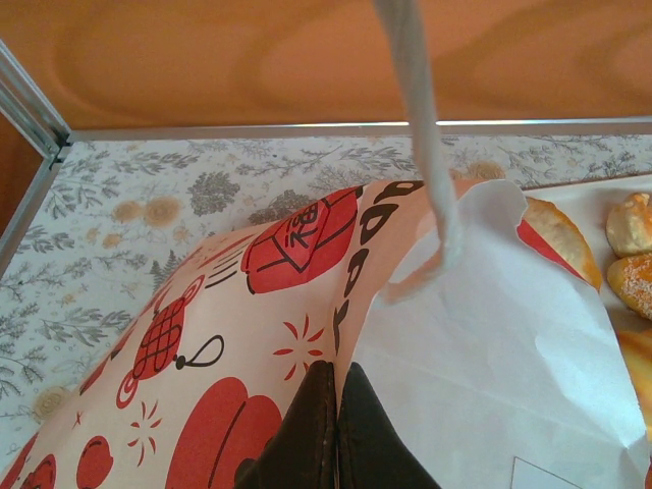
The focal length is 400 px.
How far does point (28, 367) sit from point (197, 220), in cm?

20.0 centimetres

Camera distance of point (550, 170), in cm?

42.8 centimetres

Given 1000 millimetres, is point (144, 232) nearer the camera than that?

Yep

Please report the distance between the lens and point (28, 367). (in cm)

35.1 centimetres

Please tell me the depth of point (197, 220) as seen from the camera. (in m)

0.425 metres

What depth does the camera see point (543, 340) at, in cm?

16.4 centimetres

